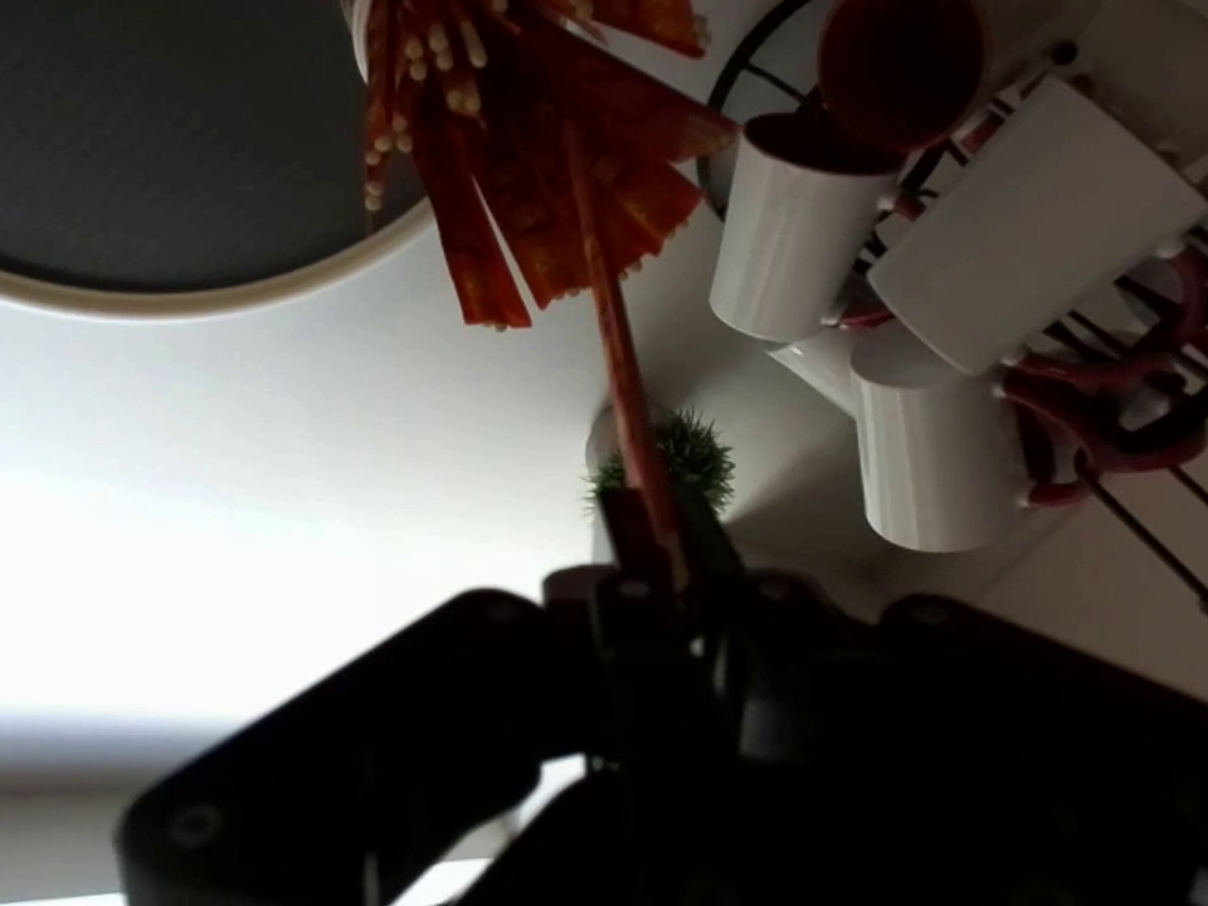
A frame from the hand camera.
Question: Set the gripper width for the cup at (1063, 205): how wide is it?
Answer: 7.3 cm

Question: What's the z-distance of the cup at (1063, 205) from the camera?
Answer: 39.7 cm

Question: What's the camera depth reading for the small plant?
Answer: 71.4 cm

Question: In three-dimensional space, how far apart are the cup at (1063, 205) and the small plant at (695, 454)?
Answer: 34.5 cm

